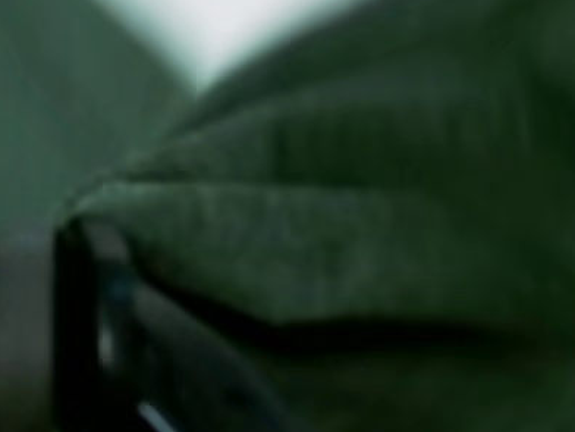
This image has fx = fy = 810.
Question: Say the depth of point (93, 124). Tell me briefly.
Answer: Roughly 8.4 inches from the viewpoint.

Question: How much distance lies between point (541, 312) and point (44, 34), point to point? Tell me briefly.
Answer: That's roughly 6.0 inches.

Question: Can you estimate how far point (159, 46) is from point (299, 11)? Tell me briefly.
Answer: Around 1.5 inches.

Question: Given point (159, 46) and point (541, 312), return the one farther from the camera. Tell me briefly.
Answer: It would be point (159, 46).

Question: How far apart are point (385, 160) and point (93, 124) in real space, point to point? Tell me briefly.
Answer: Around 3.5 inches, point to point.

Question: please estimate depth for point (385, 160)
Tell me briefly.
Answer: Its depth is about 6.3 inches.

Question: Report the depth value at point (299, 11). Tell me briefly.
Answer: Somewhere near 8.0 inches.

